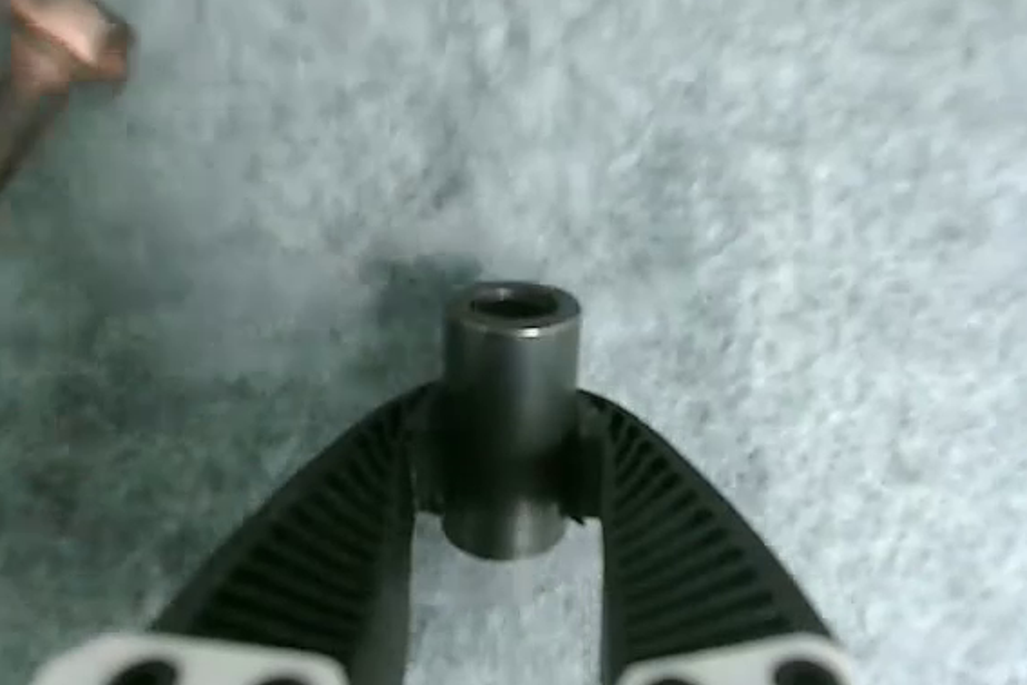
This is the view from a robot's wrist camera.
**How far does the dark cylindrical metal sleeve at pixel (506, 408) extend at its longest? In mm, please.**
38 millimeters

**The dark cylindrical metal sleeve at pixel (506, 408): how wide? In mm, please.**
19 millimeters

**At what distance from the camera does the dark cylindrical metal sleeve at pixel (506, 408) appear? In mm, please.**
106 millimeters

